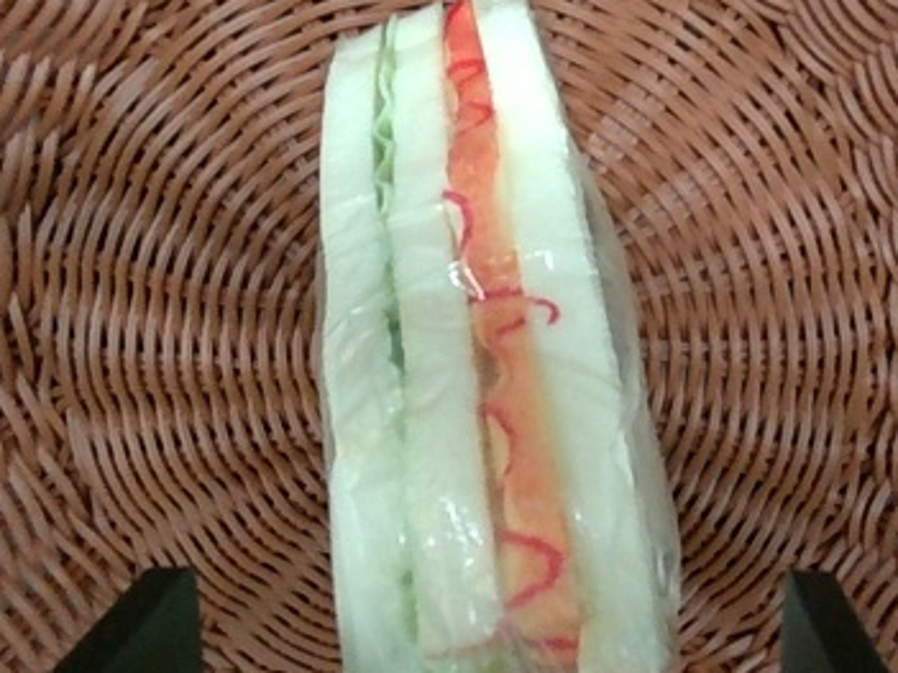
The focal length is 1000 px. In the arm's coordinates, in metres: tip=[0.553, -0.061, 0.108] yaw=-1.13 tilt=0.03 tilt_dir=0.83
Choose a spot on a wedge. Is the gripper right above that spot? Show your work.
Wedge: at (484, 413)
Where the gripper would land: (499, 587)
Gap right in the image ≈ -0.001 m
Gap up in the image ≈ 0.030 m
Image right, in the arm's axes = (cos(yaw), sin(yaw)) = (cos(-1.13), sin(-1.13)) = (0.427, -0.904)
Image up, in the arm's axes = (-sin(yaw), cos(yaw)) = (0.904, 0.427)
Move = gap right × image right + gap up × image up = -0.001 × (0.427, -0.904) + 0.030 × (0.904, 0.427) = (0.027, 0.014) m
Target = tip + move = (0.553, -0.061) + (0.027, 0.014) = (0.580, -0.047) m
Length of the move = √(0.027² + 0.014²) = 0.030 m
Lined up (within 0.02 m)? 0.030 ≥ 0.02, so no
